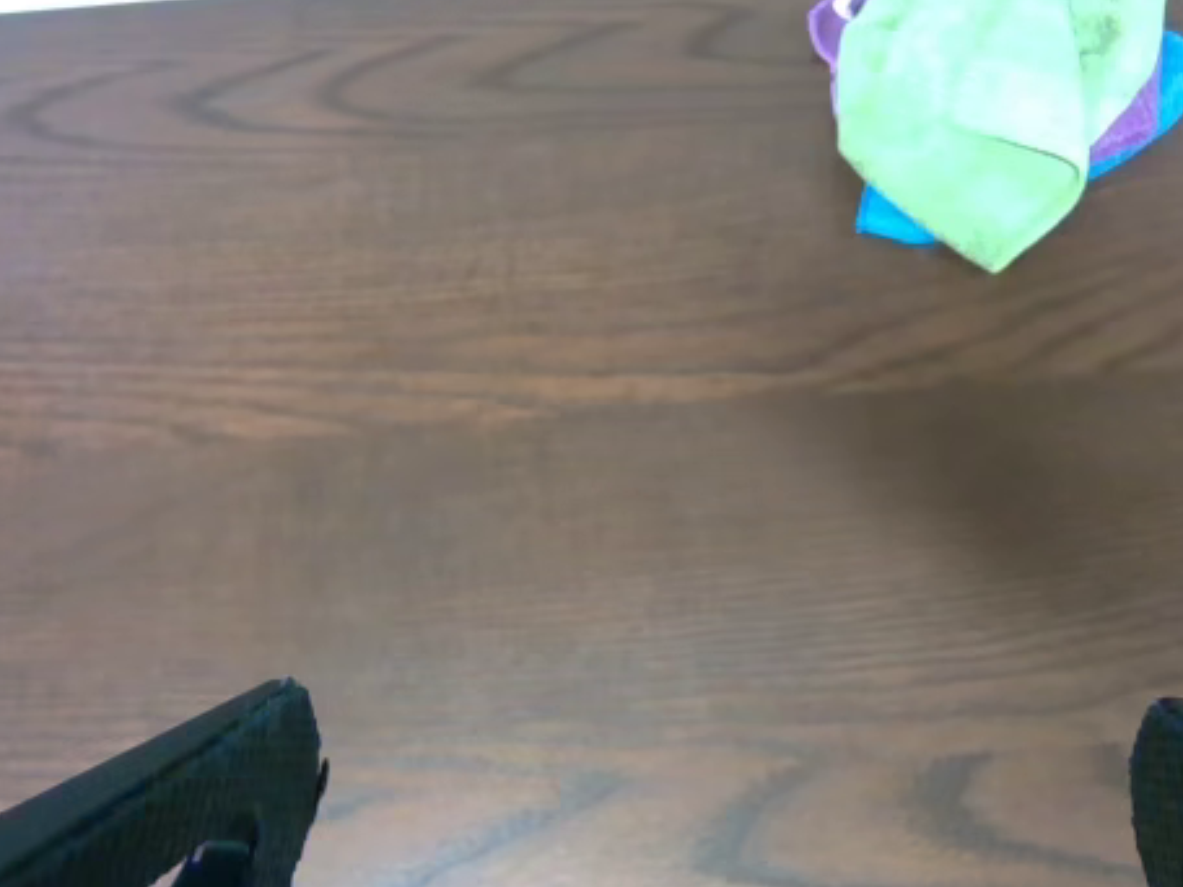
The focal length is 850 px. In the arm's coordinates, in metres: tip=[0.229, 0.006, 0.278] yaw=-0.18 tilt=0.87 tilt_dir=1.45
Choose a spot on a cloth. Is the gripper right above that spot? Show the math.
Cloth: pixel (981, 71)
Spot straight below the gripper: (766, 826)
Error right in the image ≈ 0.120 m
Error up in the image ≈ 0.362 m
Image right, in the arm's axes = (cos(yaw), sin(yaw)) = (cos(-0.18), sin(-0.18)) = (0.984, -0.179)
Image up, in the arm's axes = (-sin(yaw), cos(yaw)) = (0.179, 0.984)
Move = error right · image right + error up · image up = 0.120 · (0.984, -0.179) + 0.362 · (0.179, 0.984) = (0.183, 0.335) m
New position = tip + move = (0.229, 0.006) + (0.183, 0.335) = (0.412, 0.341) m
Distance to move = √(0.183² + 0.335²) = 0.382 m
Lined up (within 0.02 m)? 0.382 ≥ 0.02, so no
